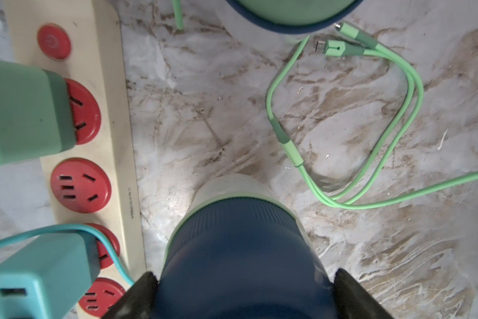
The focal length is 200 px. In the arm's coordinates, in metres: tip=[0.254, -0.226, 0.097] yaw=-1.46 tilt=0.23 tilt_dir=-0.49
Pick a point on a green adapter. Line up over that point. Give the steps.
Green adapter: at (11, 113)
Going straight down, the gripper lands at: (232, 199)
Error right in the image ≈ -0.098 m
Error up in the image ≈ 0.073 m
Image right, in the arm's axes = (cos(yaw), sin(yaw)) = (cos(-1.46), sin(-1.46)) = (0.111, -0.994)
Image up, in the arm's axes = (-sin(yaw), cos(yaw)) = (0.994, 0.111)
Move = error right · image right + error up · image up = -0.098 · (0.111, -0.994) + 0.073 · (0.994, 0.111) = (0.062, 0.106) m
Goal = tip + move = (0.254, -0.226) + (0.062, 0.106) = (0.316, -0.120) m
Distance to move = √(0.062² + 0.106²) = 0.123 m
Already lined up (within 0.02 m)? 0.123 ≥ 0.02, so no
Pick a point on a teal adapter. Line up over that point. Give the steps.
Teal adapter: at (39, 279)
Going straight down, the gripper lands at: (232, 199)
Error right in the image ≈ -0.101 m
Error up in the image ≈ -0.001 m
Image right, in the arm's axes = (cos(yaw), sin(yaw)) = (cos(-1.46), sin(-1.46)) = (0.111, -0.994)
Image up, in the arm's axes = (-sin(yaw), cos(yaw)) = (0.994, 0.111)
Move = error right · image right + error up · image up = -0.101 · (0.111, -0.994) + (-0.001) · (0.994, 0.111) = (-0.012, 0.100) m
Goal = tip + move = (0.254, -0.226) + (-0.012, 0.100) = (0.242, -0.126) m
Distance to move = √((-0.012)² + 0.100²) = 0.101 m
Already lined up (within 0.02 m)? 0.101 ≥ 0.02, so no
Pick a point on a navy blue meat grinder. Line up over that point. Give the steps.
Navy blue meat grinder: at (241, 244)
Going straight down, the gripper lands at: (232, 199)
Error right in the image ≈ -0.003 m
Error up in the image ≈ 0.027 m, after correcting for the viewing angle (in raw pixels, the point is below the landing spot)
Image right, in the arm's axes = (cos(yaw), sin(yaw)) = (cos(-1.46), sin(-1.46)) = (0.111, -0.994)
Image up, in the arm's axes = (-sin(yaw), cos(yaw)) = (0.994, 0.111)
Move = error right · image right + error up · image up = -0.003 · (0.111, -0.994) + 0.027 · (0.994, 0.111) = (0.027, 0.006) m
Goal = tip + move = (0.254, -0.226) + (0.027, 0.006) = (0.281, -0.220) m
Distance to move = √(0.027² + 0.006²) = 0.028 m
Already lined up (within 0.02 m)? 0.028 ≥ 0.02, so no
